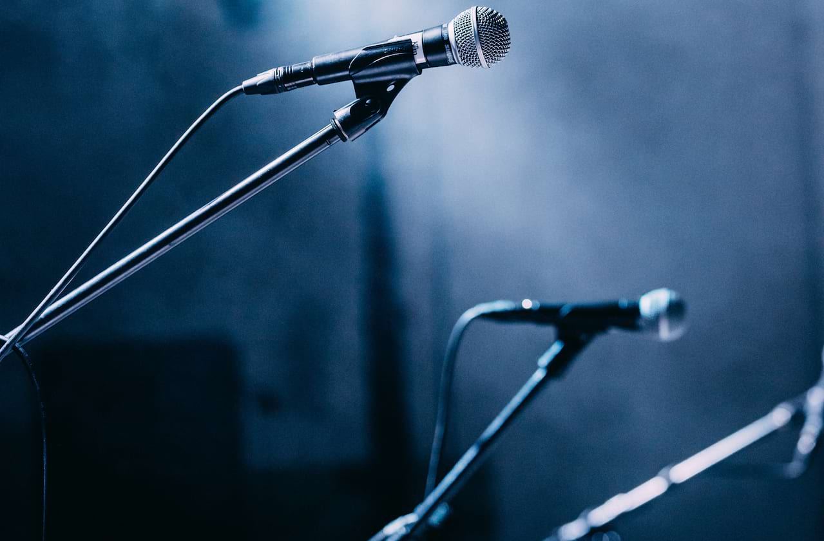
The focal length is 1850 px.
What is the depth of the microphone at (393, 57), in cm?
164.2
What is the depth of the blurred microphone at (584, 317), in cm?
171.8
